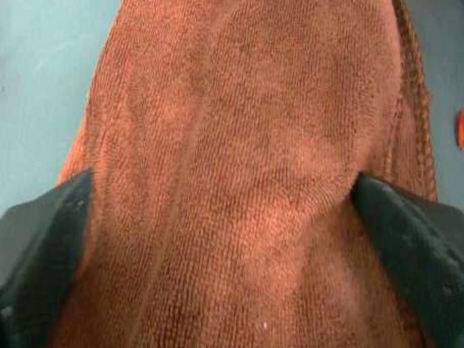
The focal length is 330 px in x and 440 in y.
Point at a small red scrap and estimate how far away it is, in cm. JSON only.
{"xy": [461, 128], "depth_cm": 13.3}
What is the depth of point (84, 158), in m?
0.126
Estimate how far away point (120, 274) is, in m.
0.110
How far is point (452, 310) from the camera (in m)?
0.080
